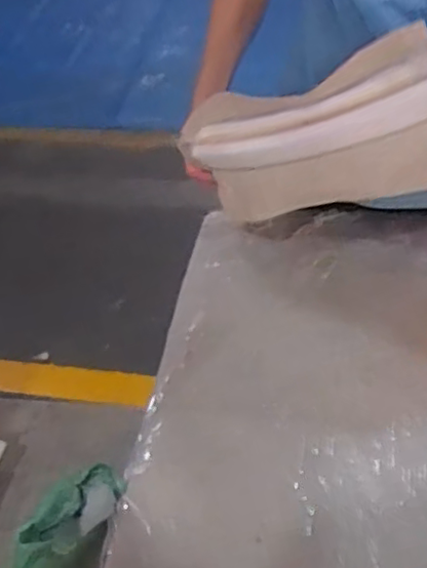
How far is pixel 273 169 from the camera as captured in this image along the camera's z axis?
927 mm

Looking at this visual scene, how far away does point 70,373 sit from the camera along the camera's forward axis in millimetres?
1873

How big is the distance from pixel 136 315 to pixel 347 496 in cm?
141.1

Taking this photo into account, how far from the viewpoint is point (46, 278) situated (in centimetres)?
225.5

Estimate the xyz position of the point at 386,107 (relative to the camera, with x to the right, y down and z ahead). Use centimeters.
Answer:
(20.8, -21.2, 78.7)

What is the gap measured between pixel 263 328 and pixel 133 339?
1.14 meters

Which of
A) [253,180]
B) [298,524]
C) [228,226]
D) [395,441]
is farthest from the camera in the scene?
[228,226]

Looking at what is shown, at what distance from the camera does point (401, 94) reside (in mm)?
765

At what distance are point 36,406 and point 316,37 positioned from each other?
1206 millimetres

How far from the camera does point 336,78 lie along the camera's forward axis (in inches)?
31.29

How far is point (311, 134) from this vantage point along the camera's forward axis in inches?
34.14

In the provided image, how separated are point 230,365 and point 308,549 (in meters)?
0.27

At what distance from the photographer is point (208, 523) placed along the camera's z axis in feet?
2.31

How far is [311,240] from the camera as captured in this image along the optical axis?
103.7cm

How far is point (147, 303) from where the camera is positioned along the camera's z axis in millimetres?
2078

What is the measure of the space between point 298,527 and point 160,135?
219.7 centimetres

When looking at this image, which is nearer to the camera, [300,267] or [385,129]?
[385,129]

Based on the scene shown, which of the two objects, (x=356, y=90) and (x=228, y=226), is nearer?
(x=356, y=90)

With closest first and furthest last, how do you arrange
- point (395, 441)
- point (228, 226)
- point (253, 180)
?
point (395, 441) < point (253, 180) < point (228, 226)

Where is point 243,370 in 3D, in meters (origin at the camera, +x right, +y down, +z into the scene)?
(0.041, 0.117, 0.860)

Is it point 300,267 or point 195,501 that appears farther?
point 300,267

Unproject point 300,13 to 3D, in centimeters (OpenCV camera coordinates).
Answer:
(14.0, -43.2, 106.7)

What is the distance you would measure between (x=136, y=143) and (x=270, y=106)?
1.81m
